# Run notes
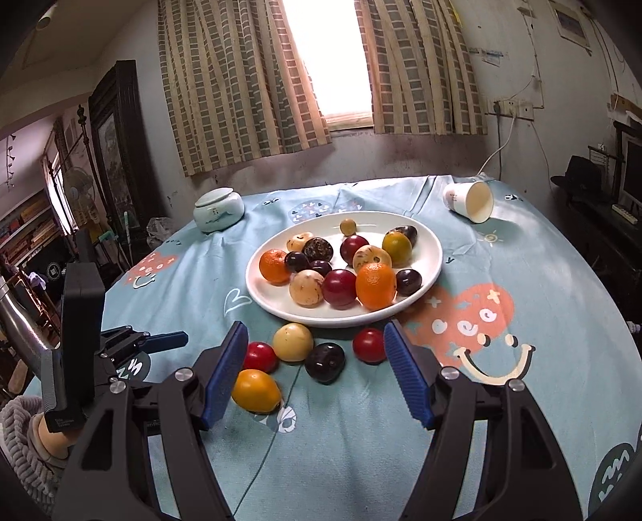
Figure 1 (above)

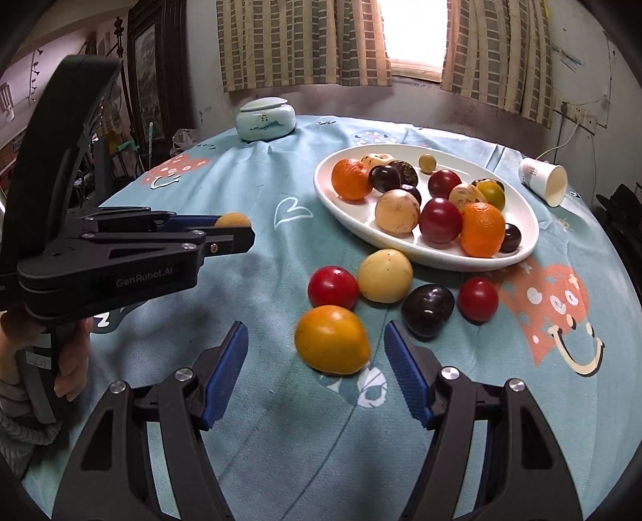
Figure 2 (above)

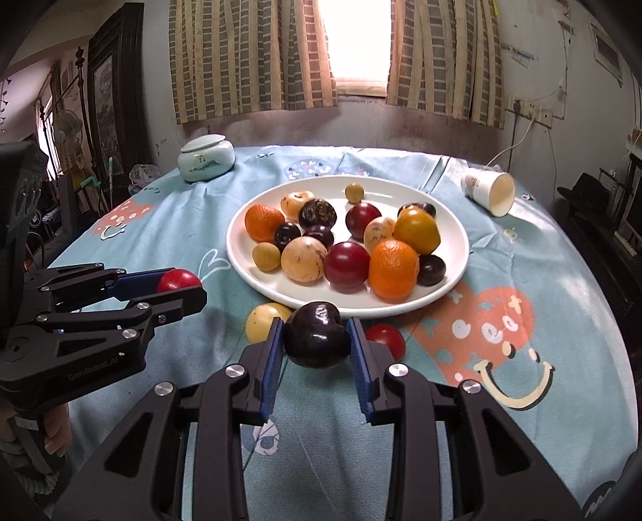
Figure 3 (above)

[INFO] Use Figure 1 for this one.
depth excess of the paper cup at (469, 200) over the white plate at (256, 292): 7cm
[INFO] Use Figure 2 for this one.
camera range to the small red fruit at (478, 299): 14cm
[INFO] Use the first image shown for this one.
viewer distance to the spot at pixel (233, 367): 9cm
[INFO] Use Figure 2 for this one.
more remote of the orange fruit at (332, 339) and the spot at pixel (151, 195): The spot at pixel (151, 195)
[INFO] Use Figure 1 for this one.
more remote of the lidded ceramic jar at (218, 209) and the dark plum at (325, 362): The lidded ceramic jar
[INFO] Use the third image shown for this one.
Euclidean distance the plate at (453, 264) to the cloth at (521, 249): 14cm
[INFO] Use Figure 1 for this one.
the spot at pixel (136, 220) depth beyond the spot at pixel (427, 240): 105cm
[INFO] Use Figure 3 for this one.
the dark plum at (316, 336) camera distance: 11cm
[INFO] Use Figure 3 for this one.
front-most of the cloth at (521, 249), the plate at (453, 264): The plate
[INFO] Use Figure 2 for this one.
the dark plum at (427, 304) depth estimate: 14cm
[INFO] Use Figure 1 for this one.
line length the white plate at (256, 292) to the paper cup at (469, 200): 36cm
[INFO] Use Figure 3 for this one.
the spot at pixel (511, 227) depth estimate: 28cm
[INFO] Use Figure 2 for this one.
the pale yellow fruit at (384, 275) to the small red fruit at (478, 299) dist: 7cm
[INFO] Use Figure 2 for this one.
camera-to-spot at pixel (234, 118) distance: 122cm
